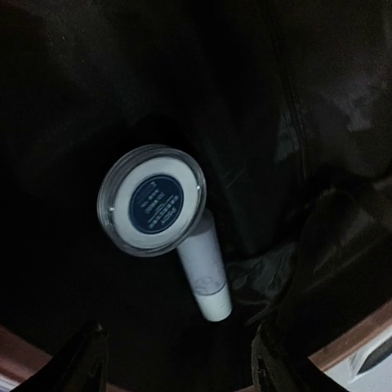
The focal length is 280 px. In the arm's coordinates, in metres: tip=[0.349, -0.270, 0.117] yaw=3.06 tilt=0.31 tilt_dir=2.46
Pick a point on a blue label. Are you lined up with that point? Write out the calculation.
Blue label: pixel (151, 197)
Spot straight below the gripper: (147, 217)
Error right in the picture ≈ 0.003 m
Error up in the picture ≈ 0.009 m
Picture right, in the arm's axes = (cos(yaw), sin(yaw)) = (cos(3.06), sin(3.06)) = (-0.997, 0.082)
Picture up, in the arm's axes = (-sin(yaw), cos(yaw)) = (-0.082, -0.997)
Move = error right * picture right + error up * picture up = 0.003 * (-0.997, 0.082) + 0.009 * (-0.082, -0.997) = (-0.004, -0.009) m
Goal = tip + move = (0.349, -0.270) + (-0.004, -0.009) = (0.345, -0.279) m
Length of the move = sqrt((-0.004)^2 + (-0.009)^2) = 0.010 m
Lined up (within 0.02 m)? 0.010 < 0.02, so yes
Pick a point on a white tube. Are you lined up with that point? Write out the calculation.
White tube: pixel (205, 273)
Spot straight below the gripper: (147, 217)
Error right in the picture ≈ 0.039 m
Error up in the picture ≈ -0.070 m
Picture right, in the arm's axes = (cos(yaw), sin(yaw)) = (cos(3.06), sin(3.06)) = (-0.997, 0.082)
Picture up, in the arm's axes = (-sin(yaw), cos(yaw)) = (-0.082, -0.997)
Move = error right * picture right + error up * picture up = 0.039 * (-0.997, 0.082) + (-0.070) * (-0.082, -0.997) = (-0.033, 0.073) m
Goal = tip + move = (0.349, -0.270) + (-0.033, 0.073) = (0.316, -0.197) m
Length of the move = sqrt((-0.033)^2 + 0.073^2) = 0.080 m
Lined up (within 0.02 m)? 0.080 >= 0.02, so no
